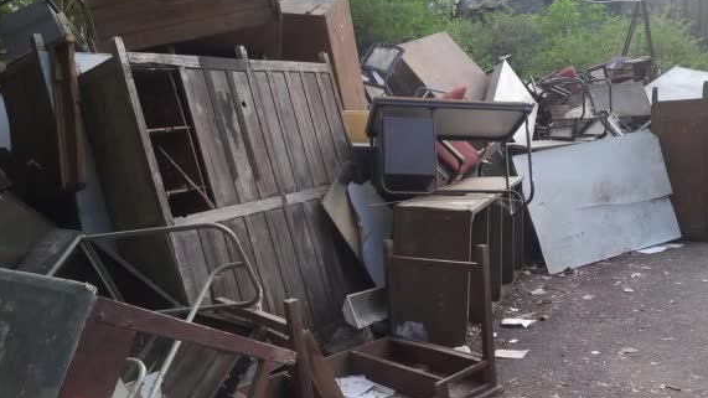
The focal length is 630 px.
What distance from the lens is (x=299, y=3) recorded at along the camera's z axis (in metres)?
5.66

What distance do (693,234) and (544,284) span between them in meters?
2.02

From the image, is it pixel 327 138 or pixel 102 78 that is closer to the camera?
pixel 102 78

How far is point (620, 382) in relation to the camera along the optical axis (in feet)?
10.8

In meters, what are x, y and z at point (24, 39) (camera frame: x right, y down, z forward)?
(-2.52, -1.22, 4.80)

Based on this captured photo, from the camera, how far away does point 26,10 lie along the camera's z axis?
4.76m

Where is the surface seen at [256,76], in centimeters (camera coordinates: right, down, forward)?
(-63, -78, 401)

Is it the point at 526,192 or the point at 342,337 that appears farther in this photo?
the point at 526,192

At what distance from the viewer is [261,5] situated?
175 inches

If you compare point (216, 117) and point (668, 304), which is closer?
point (216, 117)

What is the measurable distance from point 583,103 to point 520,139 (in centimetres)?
98

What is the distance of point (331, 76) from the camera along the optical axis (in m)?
4.76

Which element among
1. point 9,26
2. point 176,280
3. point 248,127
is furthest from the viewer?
point 9,26

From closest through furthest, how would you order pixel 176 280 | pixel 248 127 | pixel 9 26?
pixel 176 280
pixel 248 127
pixel 9 26

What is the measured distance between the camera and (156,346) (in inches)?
111

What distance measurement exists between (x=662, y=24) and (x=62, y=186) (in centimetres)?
1394

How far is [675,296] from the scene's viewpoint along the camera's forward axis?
4.56 metres

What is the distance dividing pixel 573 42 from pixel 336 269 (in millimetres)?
10682

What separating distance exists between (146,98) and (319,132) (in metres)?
1.19

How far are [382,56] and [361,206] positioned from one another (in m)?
3.37

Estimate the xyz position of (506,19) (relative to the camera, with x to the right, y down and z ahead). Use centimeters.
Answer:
(348, -411, 1436)

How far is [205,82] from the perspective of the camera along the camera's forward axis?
11.9 ft

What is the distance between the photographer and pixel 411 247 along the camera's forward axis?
3.74m
